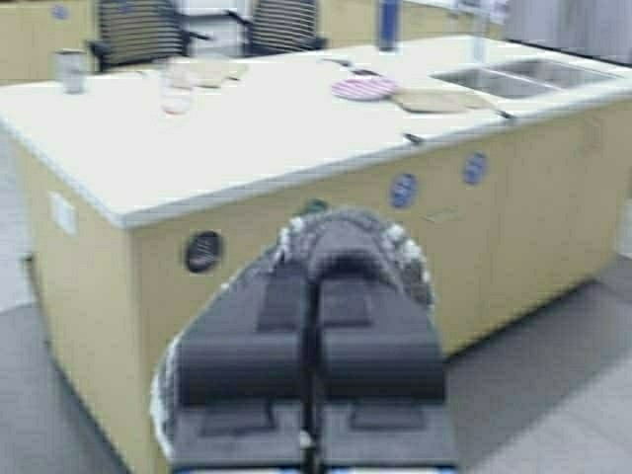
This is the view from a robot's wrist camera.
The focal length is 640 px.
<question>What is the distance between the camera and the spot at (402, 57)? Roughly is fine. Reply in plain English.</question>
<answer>It's roughly 7 feet from the lens.</answer>
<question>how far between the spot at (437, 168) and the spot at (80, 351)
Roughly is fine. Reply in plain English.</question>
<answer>Around 3 feet, point to point.</answer>
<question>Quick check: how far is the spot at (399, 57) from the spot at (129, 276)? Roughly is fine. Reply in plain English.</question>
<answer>Best guess: 5 feet.</answer>
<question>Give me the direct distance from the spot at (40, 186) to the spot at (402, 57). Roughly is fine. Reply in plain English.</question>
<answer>It comes to 4 feet.</answer>
